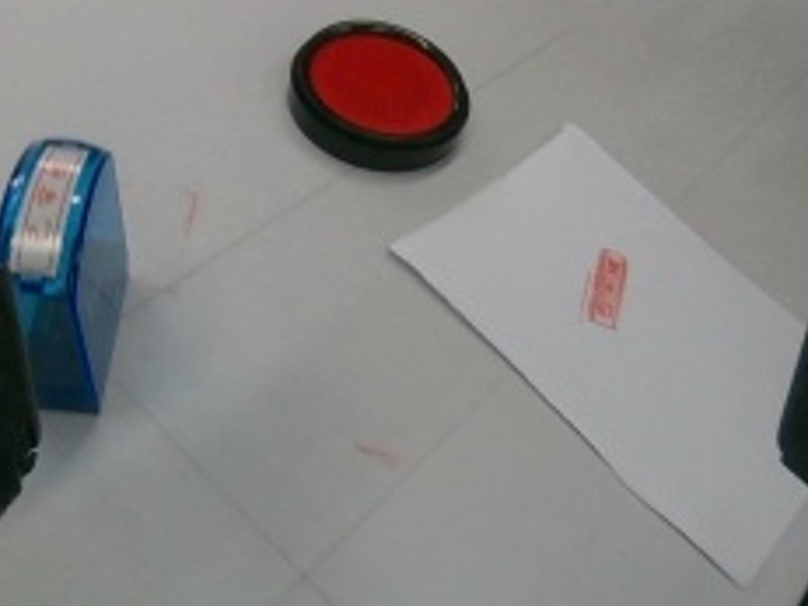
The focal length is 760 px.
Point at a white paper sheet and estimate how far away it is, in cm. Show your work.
Position in the image: (666, 383)
Edges: (490, 184), (792, 482)
Size in pixels = √((792 - 490)² + (482 - 184)²) = 424 px
Physical size ≈ 14.5 cm
Depth = focal length × physical size / size in pixels = 760 × 14.5 / 424 = 26.0 cm
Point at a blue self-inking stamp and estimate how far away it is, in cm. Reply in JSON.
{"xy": [61, 271], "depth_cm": 16.5}
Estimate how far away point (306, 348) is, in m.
0.231
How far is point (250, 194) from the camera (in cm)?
25.9
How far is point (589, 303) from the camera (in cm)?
26.5
